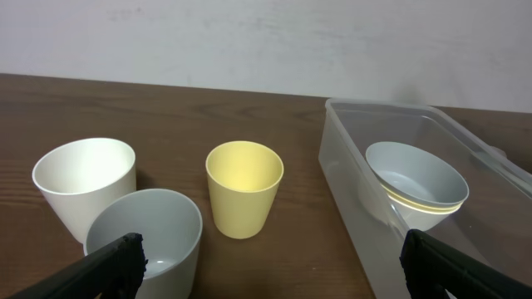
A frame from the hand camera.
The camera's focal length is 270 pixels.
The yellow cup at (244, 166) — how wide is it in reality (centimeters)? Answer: about 6.3 centimetres
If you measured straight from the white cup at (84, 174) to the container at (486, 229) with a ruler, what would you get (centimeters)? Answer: about 45.0 centimetres
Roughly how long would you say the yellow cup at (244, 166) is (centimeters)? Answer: about 10.3 centimetres
